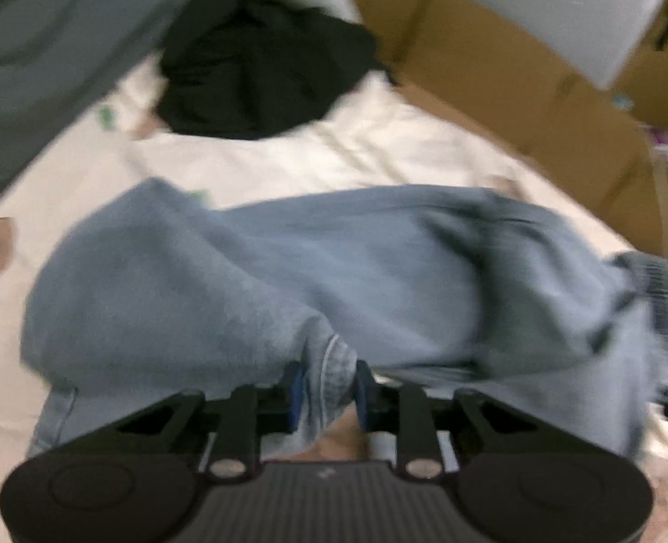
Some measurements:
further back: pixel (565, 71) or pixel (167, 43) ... pixel (565, 71)
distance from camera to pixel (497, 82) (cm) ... 51.1
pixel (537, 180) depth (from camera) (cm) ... 51.2
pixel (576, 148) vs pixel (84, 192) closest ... pixel (84, 192)
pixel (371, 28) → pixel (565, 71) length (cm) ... 38.4
